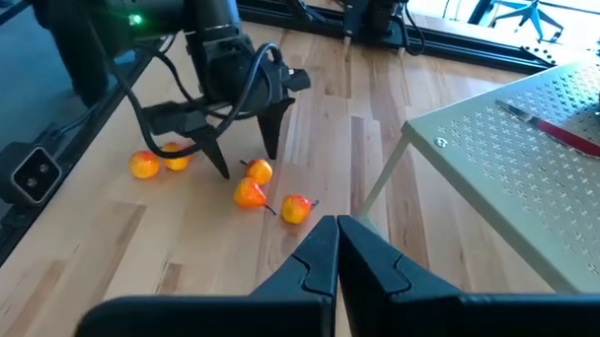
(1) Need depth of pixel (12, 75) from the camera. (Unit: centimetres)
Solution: 162.8 centimetres
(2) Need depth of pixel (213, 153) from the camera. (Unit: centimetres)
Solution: 34.5 centimetres
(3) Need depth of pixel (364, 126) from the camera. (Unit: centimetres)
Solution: 46.7 centimetres
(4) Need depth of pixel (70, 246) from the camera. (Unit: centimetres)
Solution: 30.4 centimetres
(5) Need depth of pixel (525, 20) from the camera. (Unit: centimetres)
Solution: 278.2 centimetres
